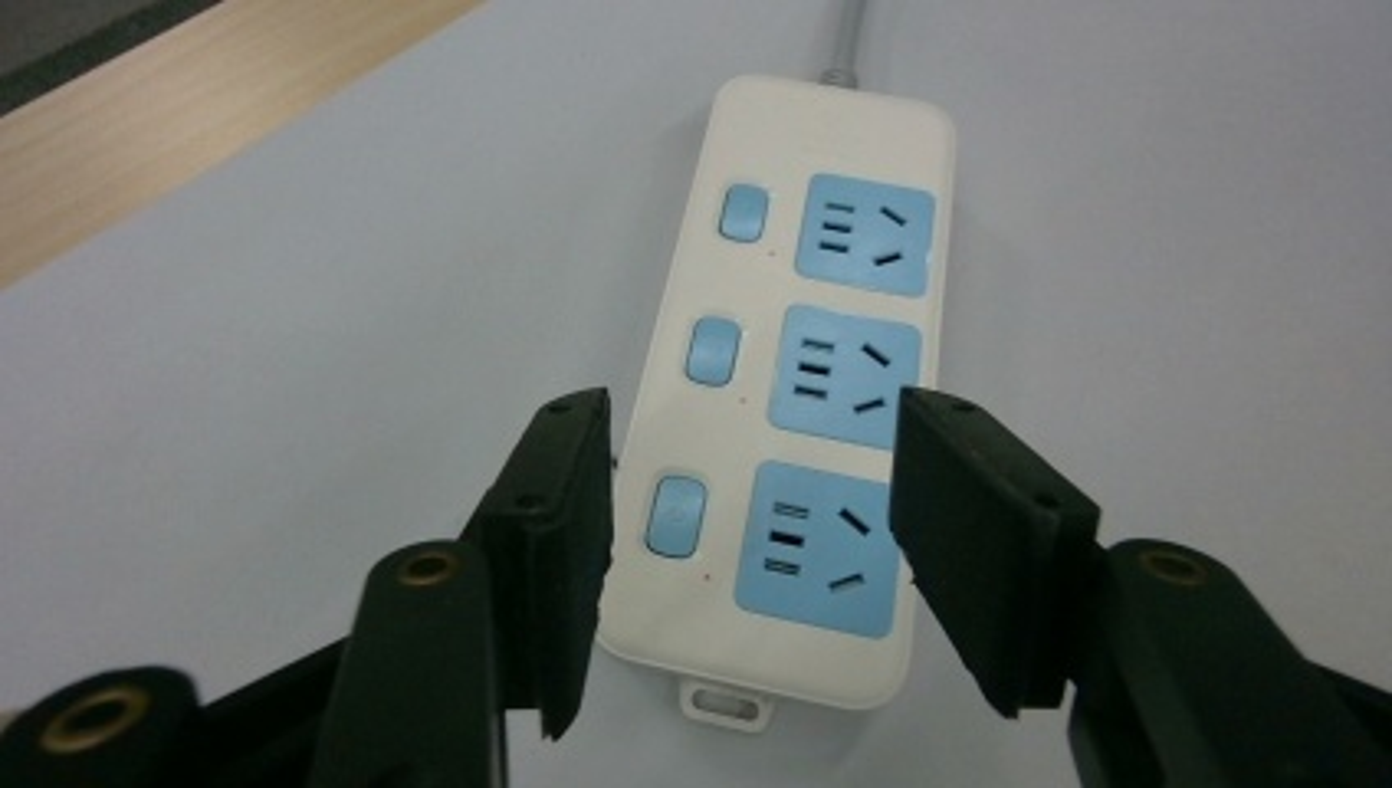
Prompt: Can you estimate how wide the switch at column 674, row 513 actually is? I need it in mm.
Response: 12

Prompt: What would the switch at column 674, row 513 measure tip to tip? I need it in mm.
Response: 18

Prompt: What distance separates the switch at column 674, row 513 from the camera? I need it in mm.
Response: 162

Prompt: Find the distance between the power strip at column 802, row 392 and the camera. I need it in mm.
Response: 172

